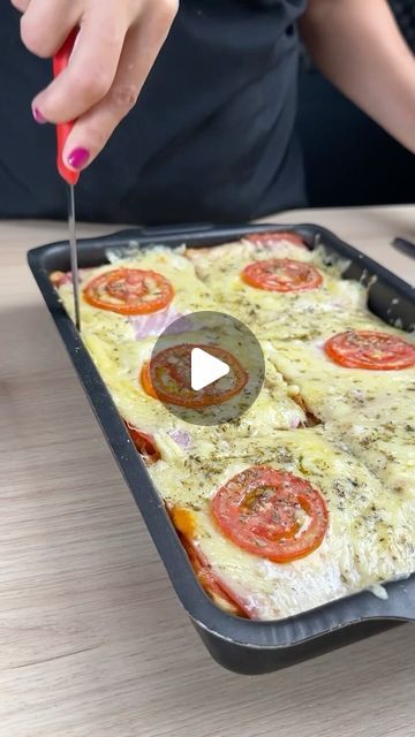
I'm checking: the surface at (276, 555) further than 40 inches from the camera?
no

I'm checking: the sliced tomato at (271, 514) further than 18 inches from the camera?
yes

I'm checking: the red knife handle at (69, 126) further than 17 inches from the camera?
yes

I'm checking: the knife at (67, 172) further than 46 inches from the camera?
no

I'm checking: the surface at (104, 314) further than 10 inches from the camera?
yes

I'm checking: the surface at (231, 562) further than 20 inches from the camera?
yes

